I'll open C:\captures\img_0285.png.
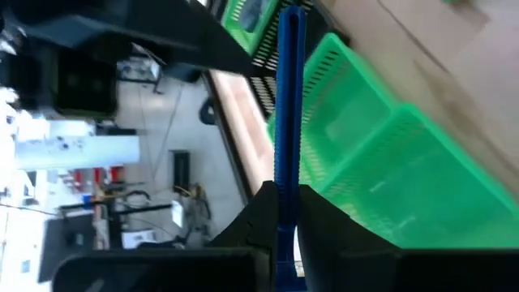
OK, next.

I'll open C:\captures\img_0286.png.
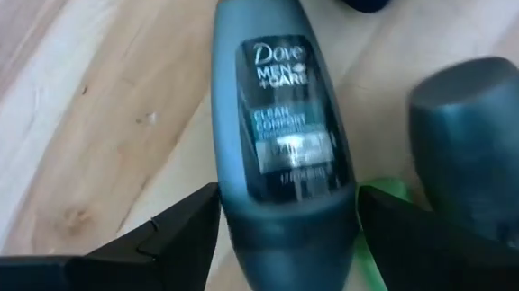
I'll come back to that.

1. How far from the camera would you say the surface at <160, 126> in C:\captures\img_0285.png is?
4.367 m
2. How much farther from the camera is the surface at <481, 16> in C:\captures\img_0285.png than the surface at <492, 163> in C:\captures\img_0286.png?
0.113 m
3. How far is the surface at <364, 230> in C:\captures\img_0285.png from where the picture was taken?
0.067 m
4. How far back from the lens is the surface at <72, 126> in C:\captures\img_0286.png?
0.117 m
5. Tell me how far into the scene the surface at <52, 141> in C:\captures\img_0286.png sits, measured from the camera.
0.118 m
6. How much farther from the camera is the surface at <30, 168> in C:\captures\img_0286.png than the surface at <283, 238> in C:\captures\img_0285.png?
0.024 m
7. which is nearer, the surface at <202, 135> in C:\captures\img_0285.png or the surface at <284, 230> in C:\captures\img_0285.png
The surface at <284, 230> in C:\captures\img_0285.png
